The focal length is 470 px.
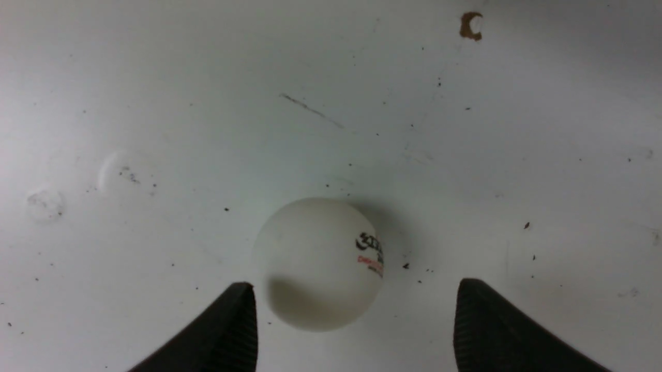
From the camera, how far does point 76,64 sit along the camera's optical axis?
0.509 feet

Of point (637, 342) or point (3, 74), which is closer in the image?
point (3, 74)

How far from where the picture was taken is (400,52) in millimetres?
165

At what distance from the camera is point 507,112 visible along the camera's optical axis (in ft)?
0.557

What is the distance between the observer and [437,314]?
170mm

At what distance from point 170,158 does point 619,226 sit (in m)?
0.164

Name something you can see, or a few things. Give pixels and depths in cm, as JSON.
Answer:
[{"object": "marked ball", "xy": [318, 263], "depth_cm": 12.7}]

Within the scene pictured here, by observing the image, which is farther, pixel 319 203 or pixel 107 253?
pixel 107 253

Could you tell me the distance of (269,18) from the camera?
0.161m

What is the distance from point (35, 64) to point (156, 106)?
1.60 inches

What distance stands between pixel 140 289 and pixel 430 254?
101 millimetres

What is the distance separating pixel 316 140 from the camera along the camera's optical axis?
0.536 feet

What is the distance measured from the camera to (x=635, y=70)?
17.4cm

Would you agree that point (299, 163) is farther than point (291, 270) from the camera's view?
Yes

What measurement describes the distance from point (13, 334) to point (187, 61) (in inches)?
4.25

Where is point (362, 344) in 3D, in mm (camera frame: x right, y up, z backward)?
(8, -53, -167)

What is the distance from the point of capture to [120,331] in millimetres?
159

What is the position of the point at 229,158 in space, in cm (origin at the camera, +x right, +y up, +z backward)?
(-3.8, 1.2, -16.1)
